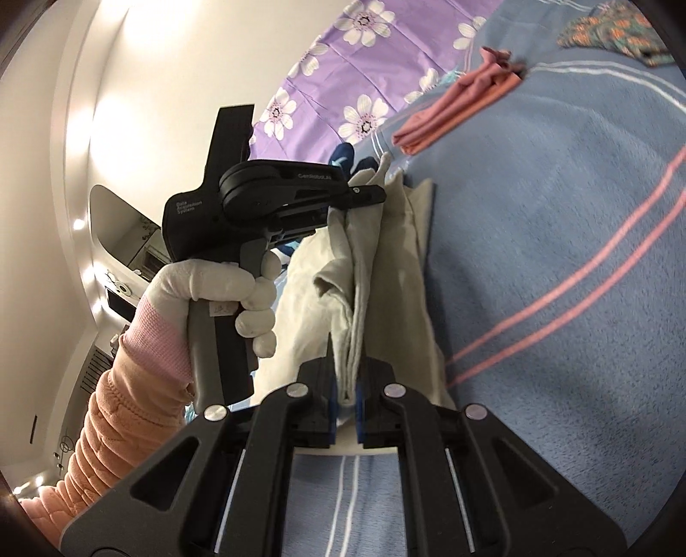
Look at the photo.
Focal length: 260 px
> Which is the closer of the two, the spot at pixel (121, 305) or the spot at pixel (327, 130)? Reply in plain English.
Between the spot at pixel (121, 305) and the spot at pixel (327, 130), the lens is nearest to the spot at pixel (327, 130).
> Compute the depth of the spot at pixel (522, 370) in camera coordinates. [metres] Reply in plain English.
The spot at pixel (522, 370) has a depth from the camera of 0.100 m.
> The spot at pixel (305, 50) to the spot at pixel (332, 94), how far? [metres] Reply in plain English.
The distance separating the spot at pixel (305, 50) and the spot at pixel (332, 94) is roughly 0.335 m.
